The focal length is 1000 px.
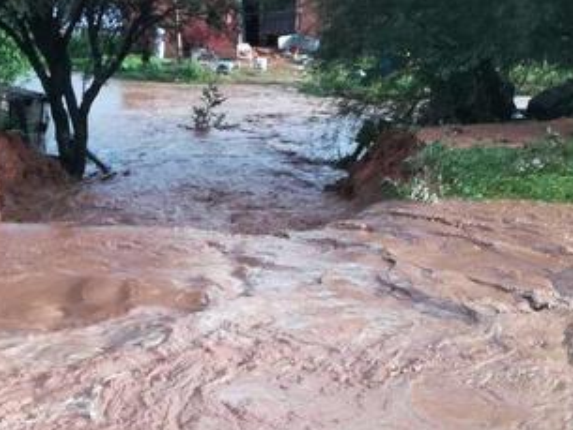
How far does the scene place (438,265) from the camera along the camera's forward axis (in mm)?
8491

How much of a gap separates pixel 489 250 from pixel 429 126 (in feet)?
21.9

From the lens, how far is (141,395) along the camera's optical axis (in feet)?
18.8

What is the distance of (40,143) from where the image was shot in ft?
55.1

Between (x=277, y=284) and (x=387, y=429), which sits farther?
(x=277, y=284)

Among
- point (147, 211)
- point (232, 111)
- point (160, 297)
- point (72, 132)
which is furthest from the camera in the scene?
point (232, 111)

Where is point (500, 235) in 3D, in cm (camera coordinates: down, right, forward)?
(20, 199, 948)

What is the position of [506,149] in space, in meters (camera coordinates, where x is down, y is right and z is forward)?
(-0.80, 2.69, 12.56)

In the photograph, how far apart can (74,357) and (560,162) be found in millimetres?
7517

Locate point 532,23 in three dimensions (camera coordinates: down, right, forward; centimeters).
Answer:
(-245, 315, 1325)

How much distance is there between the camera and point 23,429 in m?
5.24

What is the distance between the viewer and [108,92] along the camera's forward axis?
30819mm

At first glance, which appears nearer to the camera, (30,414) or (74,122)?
(30,414)

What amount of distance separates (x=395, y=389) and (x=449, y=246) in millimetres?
3310

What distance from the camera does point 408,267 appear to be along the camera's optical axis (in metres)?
8.39

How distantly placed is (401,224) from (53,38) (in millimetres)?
7842

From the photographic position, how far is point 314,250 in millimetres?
9043

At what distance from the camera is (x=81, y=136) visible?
16046 millimetres

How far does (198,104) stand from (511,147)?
15.8 metres

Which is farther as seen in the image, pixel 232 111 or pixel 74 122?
pixel 232 111

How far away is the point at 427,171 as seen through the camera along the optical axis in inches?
469

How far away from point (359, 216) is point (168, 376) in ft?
16.2

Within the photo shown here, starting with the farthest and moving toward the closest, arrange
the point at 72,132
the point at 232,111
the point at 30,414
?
the point at 232,111
the point at 72,132
the point at 30,414
